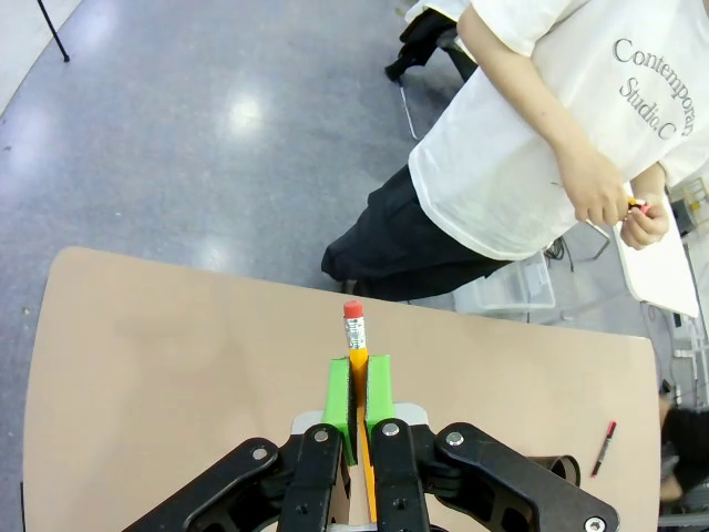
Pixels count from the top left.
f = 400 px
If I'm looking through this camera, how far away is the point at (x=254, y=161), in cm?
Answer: 157.4 cm.
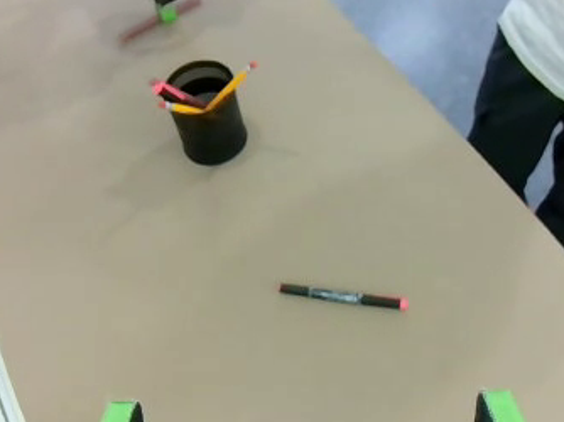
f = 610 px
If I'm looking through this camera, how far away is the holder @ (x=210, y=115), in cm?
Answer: 66.7 cm.
